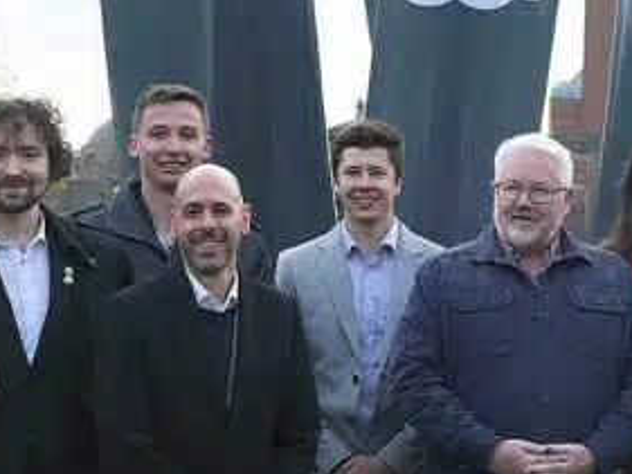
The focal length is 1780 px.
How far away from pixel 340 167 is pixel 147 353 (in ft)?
3.28

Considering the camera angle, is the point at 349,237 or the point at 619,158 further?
the point at 619,158

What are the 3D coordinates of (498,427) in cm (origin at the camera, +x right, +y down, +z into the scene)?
(47, 49, 450)

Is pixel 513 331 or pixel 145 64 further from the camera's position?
pixel 145 64

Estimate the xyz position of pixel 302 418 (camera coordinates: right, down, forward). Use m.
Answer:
(-0.03, 0.45, 4.40)

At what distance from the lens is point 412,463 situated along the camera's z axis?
4.81 meters

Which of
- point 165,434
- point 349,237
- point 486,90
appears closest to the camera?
point 165,434

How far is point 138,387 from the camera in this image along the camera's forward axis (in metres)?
4.21

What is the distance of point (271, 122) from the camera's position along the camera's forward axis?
762 centimetres

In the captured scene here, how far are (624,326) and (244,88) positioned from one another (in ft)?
11.1

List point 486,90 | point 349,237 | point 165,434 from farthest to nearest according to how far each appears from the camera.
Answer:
point 486,90 > point 349,237 > point 165,434

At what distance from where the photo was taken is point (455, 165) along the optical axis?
23.7ft

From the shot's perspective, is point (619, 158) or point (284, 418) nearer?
point (284, 418)

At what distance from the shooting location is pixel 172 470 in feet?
13.7

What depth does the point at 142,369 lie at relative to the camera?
423 centimetres

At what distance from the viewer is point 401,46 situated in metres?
7.33

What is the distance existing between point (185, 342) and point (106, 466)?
0.35m

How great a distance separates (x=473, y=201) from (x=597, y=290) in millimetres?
2665

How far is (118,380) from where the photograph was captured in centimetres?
422

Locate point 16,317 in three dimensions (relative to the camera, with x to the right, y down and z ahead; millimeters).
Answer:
(-740, 201, 4421)

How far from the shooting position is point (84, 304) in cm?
446

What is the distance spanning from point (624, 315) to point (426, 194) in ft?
8.95

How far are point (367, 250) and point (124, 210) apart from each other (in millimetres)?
729
